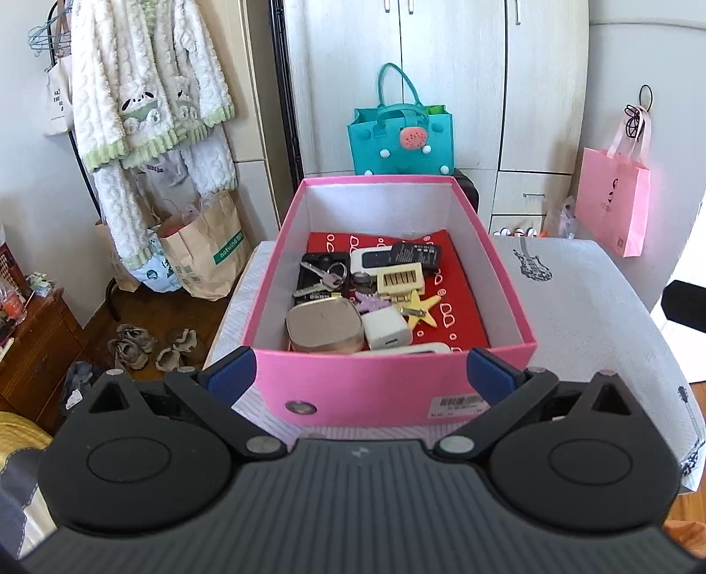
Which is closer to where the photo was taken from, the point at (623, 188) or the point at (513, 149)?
point at (623, 188)
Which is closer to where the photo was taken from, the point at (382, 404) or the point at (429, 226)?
point at (382, 404)
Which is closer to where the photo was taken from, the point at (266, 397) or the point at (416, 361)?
point at (416, 361)
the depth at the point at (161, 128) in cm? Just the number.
76.8
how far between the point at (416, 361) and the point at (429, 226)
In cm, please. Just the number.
30.1
